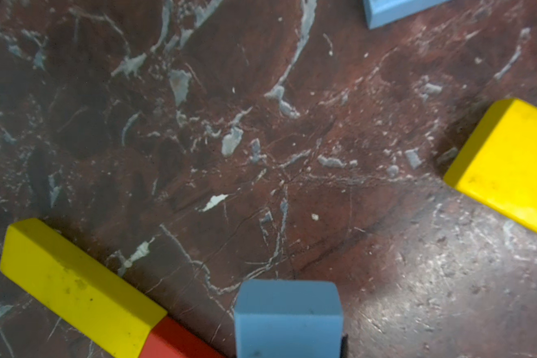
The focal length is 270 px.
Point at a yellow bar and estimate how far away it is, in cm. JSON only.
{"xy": [81, 291], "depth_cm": 13.8}
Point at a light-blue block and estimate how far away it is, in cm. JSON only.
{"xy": [287, 313], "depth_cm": 7.2}
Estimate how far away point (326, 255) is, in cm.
12.2
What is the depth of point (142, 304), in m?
0.141
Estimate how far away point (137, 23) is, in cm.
11.7
